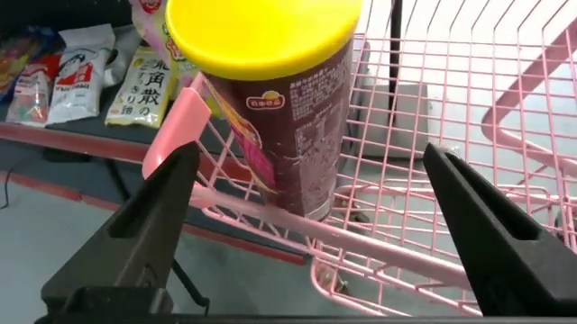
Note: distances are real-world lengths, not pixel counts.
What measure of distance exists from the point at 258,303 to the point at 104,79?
0.66m

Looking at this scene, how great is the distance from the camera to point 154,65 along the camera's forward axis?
0.56 meters

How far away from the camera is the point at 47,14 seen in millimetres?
738

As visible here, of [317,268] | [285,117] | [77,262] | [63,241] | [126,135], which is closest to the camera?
[77,262]

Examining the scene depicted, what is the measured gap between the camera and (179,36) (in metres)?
0.10

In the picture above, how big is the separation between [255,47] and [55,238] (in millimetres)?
1319

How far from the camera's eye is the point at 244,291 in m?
0.83

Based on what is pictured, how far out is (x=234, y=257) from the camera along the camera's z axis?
880mm

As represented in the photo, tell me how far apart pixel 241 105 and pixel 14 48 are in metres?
0.96

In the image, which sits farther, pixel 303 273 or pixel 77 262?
pixel 303 273

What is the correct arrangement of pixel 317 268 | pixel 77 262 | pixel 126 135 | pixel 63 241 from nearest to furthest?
pixel 77 262, pixel 126 135, pixel 317 268, pixel 63 241

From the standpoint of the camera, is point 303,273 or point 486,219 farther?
point 303,273

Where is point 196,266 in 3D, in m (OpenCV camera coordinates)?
(-0.273, 0.316, 0.895)

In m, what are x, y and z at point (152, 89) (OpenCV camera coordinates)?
(-0.244, -0.133, 0.536)

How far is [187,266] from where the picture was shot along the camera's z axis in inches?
35.51

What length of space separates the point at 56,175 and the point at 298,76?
134.4 cm

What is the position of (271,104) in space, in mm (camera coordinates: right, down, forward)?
(-6, -21, 106)

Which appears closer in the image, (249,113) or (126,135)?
(249,113)

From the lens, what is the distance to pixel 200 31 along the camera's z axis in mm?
98

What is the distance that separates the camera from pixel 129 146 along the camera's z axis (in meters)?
0.53

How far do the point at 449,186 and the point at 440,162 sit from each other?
11 mm

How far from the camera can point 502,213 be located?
8.3 cm

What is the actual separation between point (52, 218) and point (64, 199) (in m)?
0.08
